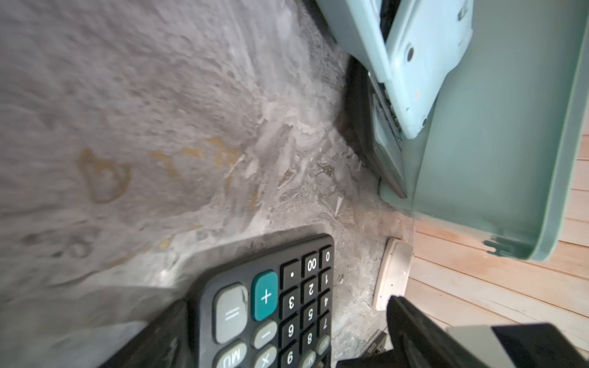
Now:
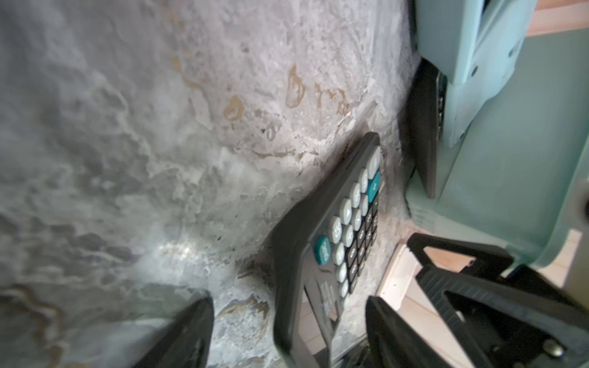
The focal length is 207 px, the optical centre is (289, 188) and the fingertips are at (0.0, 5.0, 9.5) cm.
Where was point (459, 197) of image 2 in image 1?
[434, 189]
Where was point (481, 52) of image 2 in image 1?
[413, 31]
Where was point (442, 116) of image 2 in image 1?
[392, 110]
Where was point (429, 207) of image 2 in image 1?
[405, 205]
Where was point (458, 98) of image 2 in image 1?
[401, 88]
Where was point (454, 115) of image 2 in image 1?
[405, 106]
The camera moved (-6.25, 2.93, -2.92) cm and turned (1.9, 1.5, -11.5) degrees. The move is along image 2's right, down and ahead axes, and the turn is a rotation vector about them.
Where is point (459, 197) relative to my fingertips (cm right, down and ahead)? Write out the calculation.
Match in image 1: (434, 189)
Lens distortion: small
Without the rotation = (434, 189) rotated by (-1.9, -1.5, 11.5) degrees = (423, 224)
Parallax in x = 423 - 459 = -36 px
Pixels from centre = 423 - 289 = 134 px
Depth = (focal length · move right - pixels from centre · move ahead) / parallax = (207 · (-6.25) - 134 · (-2.92)) / (-36) = (-1293.75 - (-391.28)) / (-36) = -902.47 / (-36) = 25.1 cm
Right of the camera ≈ 20.8 cm
Down from the camera ≈ 1.0 cm
From the fingertips = (right, down, depth) - fingertips = (20.8, 1.0, 25.1) - (0.0, 5.0, 9.5) = (20.8, -4.0, 15.6) cm
Between the fingers? no
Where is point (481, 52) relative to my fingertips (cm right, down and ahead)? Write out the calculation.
Match in image 1: (413, 31)
Lens distortion: small
Without the rotation = (413, 31) rotated by (-1.9, -1.5, 11.5) degrees = (430, 70)
Parallax in x = 430 - 481 = -51 px
Pixels from centre = 430 - 289 = 141 px
Depth = (focal length · move right - pixels from centre · move ahead) / parallax = (207 · (-6.25) - 141 · (-2.92)) / (-51) = (-1293.75 - (-411.72)) / (-51) = -882.03 / (-51) = 17.3 cm
Right of the camera ≈ 16.2 cm
Down from the camera ≈ -10.7 cm
From the fingertips = (right, down, depth) - fingertips = (16.2, -10.7, 17.3) - (0.0, 5.0, 9.5) = (16.2, -15.7, 7.8) cm
Between the fingers? no
